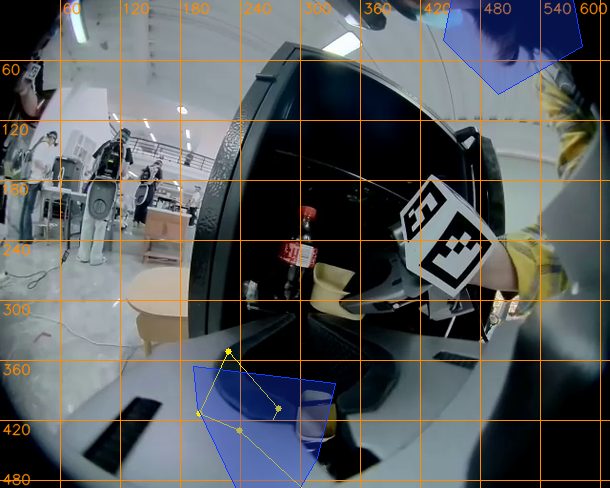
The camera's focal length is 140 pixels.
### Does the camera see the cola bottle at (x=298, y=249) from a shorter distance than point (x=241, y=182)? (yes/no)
no

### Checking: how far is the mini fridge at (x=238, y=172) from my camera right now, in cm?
The camera sees the mini fridge at (x=238, y=172) at a depth of 10.0 cm.

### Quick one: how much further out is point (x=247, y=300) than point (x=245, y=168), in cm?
The extra depth of point (x=247, y=300) over point (x=245, y=168) is 9.2 cm.

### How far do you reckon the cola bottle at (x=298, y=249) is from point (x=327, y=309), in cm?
As the crow flies, the cola bottle at (x=298, y=249) to point (x=327, y=309) is 10.2 cm.

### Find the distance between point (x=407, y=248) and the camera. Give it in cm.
Point (x=407, y=248) lies at roughly 12.0 cm from the camera.

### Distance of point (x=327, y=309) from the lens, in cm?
From the viewpoint of this photo, point (x=327, y=309) is 20.7 cm away.

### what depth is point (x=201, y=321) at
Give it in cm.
The camera is separated from point (x=201, y=321) by 10.1 cm.

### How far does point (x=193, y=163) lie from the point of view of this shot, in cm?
Relative to the camera, point (x=193, y=163) sits at a depth of 340.2 cm.

